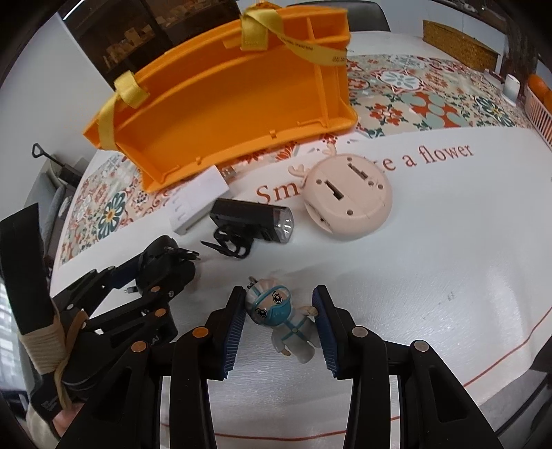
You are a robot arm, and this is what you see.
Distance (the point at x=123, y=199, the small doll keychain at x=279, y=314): 349 mm.
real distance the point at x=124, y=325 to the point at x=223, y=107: 204 mm.
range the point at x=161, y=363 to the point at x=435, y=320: 179 mm.
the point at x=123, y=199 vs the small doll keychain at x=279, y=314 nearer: The small doll keychain at x=279, y=314.
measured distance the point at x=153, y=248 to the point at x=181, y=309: 64 mm.
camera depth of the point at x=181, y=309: 183 mm.
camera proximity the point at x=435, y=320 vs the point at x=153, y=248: The point at x=435, y=320.
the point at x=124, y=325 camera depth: 92 mm.
